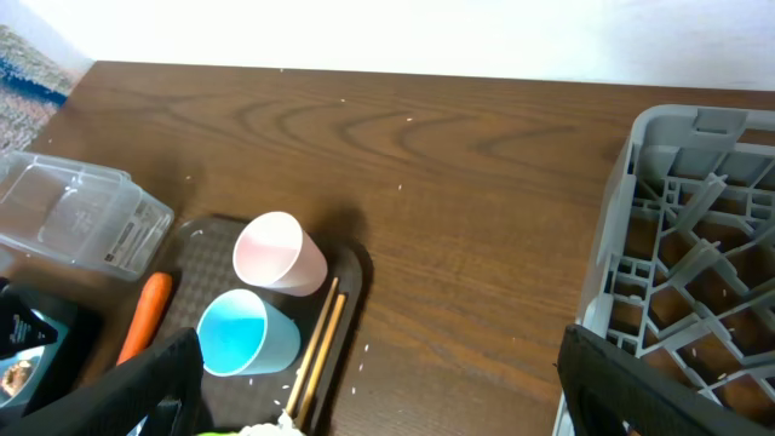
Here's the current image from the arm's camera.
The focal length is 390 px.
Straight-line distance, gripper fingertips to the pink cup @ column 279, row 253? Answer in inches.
13.3 inches.
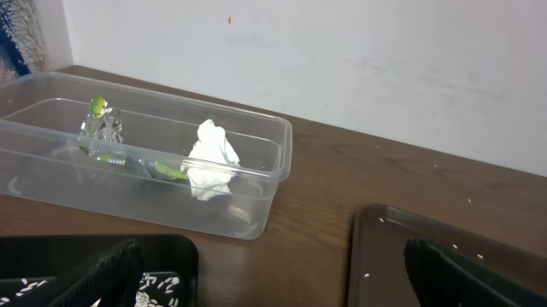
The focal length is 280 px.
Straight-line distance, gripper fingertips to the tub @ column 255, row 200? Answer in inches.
6.8 inches.
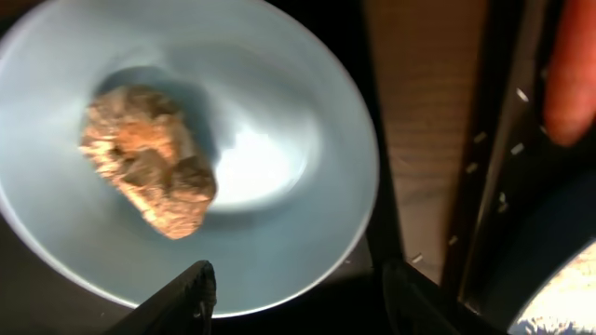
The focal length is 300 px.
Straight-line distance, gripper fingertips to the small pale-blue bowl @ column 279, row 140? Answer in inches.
2.4 inches.
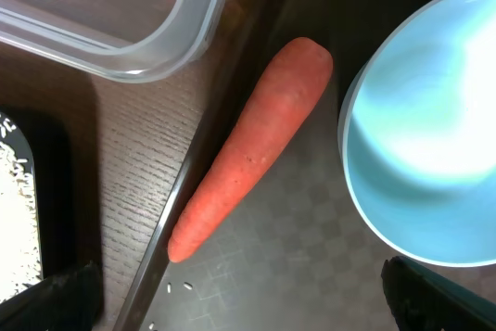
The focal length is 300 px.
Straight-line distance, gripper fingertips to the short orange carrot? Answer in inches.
2.6 inches.
